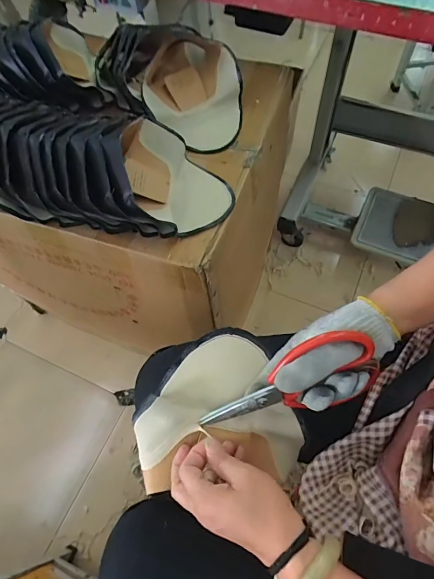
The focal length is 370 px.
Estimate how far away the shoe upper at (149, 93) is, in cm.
67.6
